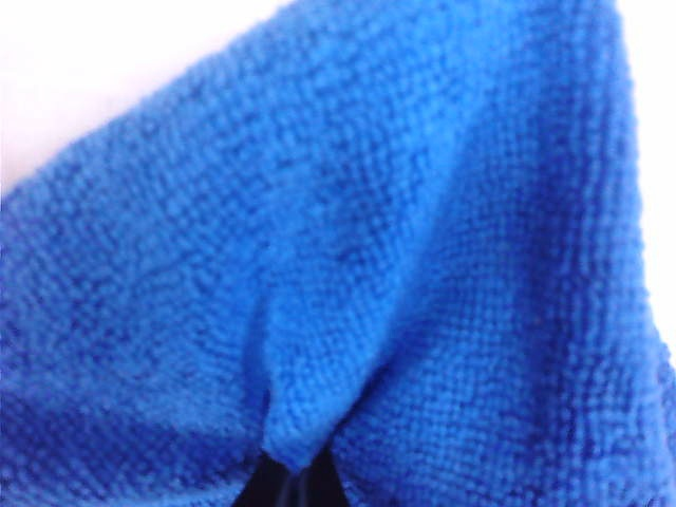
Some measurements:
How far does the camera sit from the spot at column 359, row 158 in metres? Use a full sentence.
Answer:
By my estimate, the spot at column 359, row 158 is 0.086 m from the camera.
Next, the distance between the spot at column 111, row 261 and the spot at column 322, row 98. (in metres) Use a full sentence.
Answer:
The distance separating the spot at column 111, row 261 and the spot at column 322, row 98 is roughly 0.046 m.
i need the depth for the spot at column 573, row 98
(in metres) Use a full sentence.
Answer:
In camera coordinates, the spot at column 573, row 98 has a depth of 0.084 m.
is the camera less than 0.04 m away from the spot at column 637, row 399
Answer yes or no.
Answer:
no
